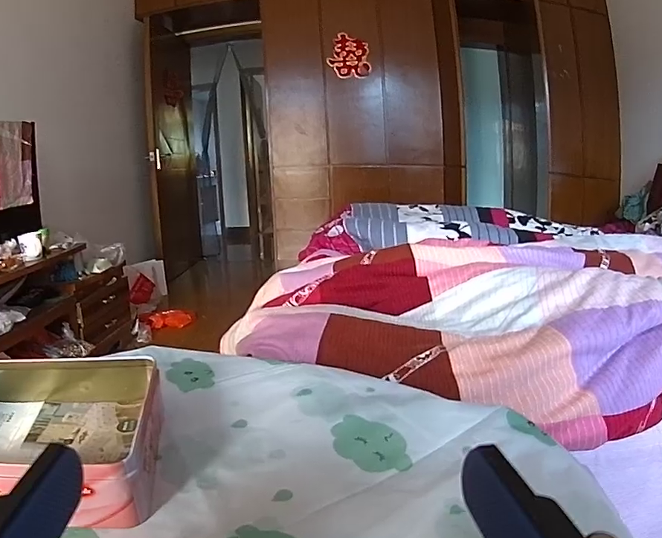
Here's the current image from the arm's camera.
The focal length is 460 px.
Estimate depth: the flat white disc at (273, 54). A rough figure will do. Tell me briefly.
This image doesn't seem to have a flat white disc in it.
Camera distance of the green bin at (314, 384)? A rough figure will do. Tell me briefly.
This image doesn't seem to have a green bin in it.
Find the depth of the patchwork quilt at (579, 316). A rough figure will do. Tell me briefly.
57 cm.
